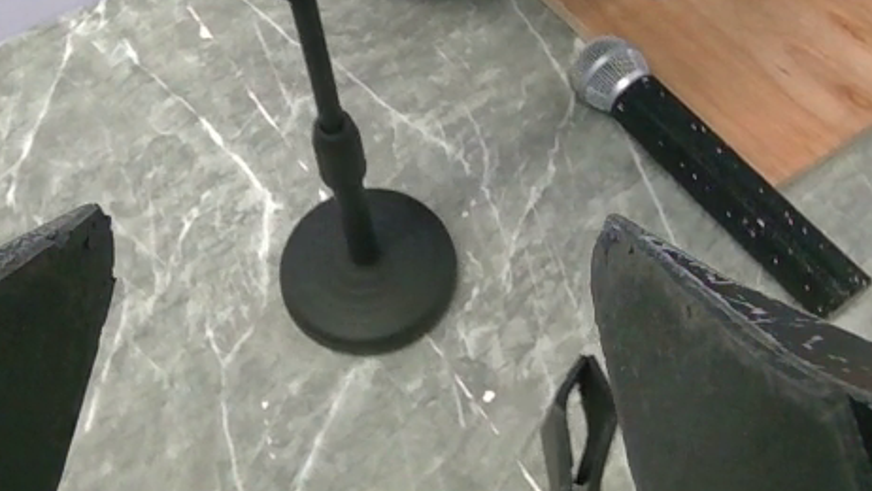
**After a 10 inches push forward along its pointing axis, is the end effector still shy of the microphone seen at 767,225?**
nope

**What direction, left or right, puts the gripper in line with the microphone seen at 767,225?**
right

